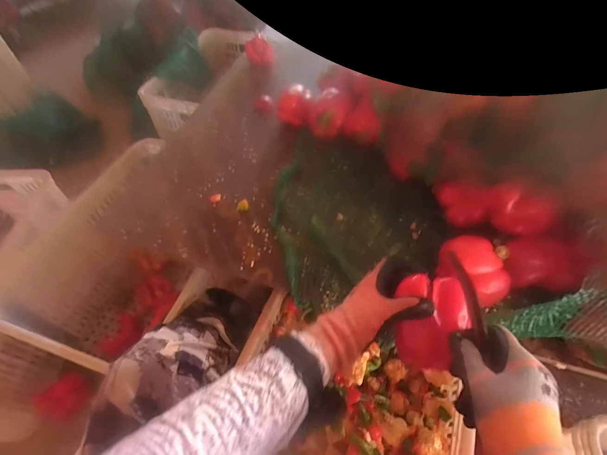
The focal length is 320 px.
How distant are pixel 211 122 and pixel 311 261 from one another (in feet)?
1.486

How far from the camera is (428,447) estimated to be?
0.441m

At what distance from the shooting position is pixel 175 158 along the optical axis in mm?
692

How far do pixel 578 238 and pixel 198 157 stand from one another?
67.8cm

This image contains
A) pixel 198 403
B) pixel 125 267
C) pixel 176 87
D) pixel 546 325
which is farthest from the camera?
pixel 176 87

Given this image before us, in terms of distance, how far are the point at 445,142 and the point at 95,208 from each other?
80.8 cm

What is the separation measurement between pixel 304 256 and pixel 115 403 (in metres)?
0.314

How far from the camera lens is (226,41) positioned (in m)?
1.290

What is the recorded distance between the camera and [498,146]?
1.682ft

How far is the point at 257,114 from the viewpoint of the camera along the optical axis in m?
0.774

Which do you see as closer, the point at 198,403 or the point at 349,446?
the point at 198,403

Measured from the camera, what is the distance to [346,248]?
0.543 m

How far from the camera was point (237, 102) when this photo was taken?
2.620ft

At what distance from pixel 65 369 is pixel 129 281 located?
0.245 meters

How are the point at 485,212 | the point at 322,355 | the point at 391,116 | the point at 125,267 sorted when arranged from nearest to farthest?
the point at 322,355 → the point at 485,212 → the point at 391,116 → the point at 125,267

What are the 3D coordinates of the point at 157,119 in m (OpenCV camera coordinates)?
(-0.505, -0.374, 1.096)

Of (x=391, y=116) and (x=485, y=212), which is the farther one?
(x=391, y=116)

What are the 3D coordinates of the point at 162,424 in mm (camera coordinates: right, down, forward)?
(-121, 168, 271)

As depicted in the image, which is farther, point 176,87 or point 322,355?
point 176,87

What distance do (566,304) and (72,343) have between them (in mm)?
995

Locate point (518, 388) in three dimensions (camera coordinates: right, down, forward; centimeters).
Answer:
(18.2, 13.7, 26.9)

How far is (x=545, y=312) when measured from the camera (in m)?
0.387

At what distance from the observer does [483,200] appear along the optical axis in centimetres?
51.2
